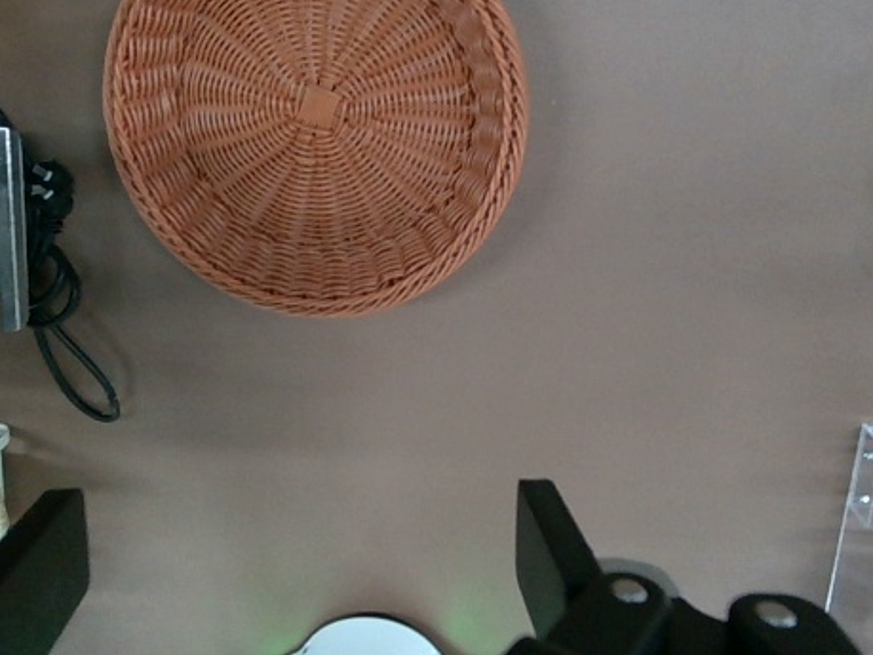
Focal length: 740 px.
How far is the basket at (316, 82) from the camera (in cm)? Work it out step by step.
Physical span ≈ 29.0 cm
Opposite edges: (105, 99), (525, 99)
Span in pixels = 525 - 105 = 420 px
Distance from the camera = focal length · physical span / span in pixels = 740 · 29.0 / 420 = 51.1 cm
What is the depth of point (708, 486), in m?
0.62
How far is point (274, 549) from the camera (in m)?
0.68
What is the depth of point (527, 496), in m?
0.14
